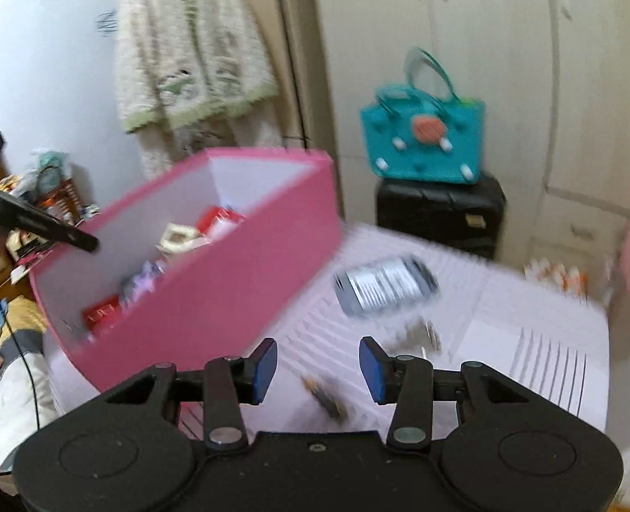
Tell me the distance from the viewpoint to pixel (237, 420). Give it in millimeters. 60 mm
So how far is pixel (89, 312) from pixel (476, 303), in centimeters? 42.9 cm
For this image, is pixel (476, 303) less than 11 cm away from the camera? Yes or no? no
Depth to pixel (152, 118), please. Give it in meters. 0.811 m
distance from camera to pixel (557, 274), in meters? 0.823 m
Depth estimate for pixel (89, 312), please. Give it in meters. 0.297 m
